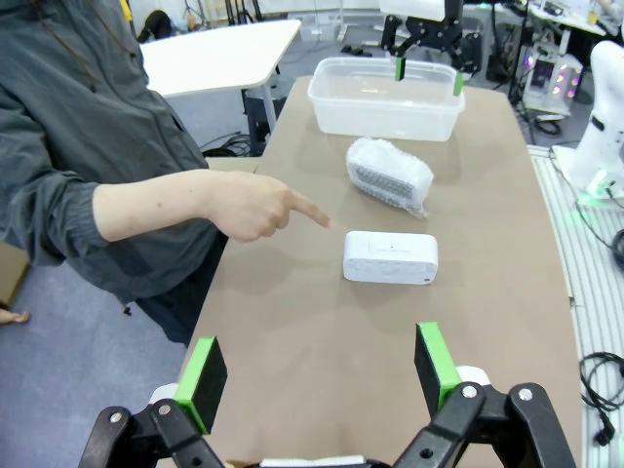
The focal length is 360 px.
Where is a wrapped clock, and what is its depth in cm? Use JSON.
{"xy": [390, 174], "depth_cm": 57.2}
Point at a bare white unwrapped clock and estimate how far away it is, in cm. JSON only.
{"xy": [390, 258], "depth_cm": 47.9}
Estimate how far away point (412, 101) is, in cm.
82.4
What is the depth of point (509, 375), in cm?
42.5
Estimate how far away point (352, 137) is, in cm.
75.3
